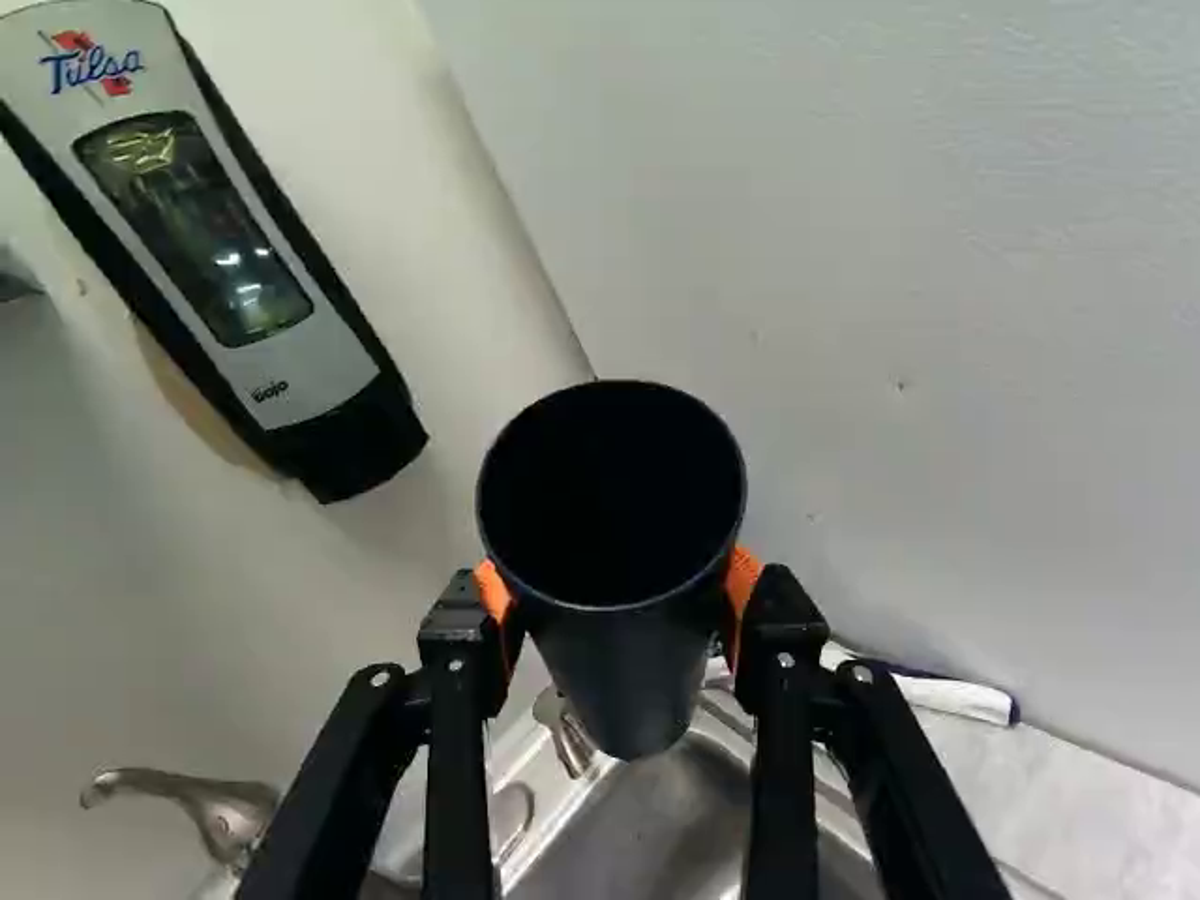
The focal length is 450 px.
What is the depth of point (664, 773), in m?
0.394
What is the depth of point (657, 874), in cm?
35.0
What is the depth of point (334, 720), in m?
0.109
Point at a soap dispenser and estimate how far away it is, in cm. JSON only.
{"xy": [227, 242], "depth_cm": 25.0}
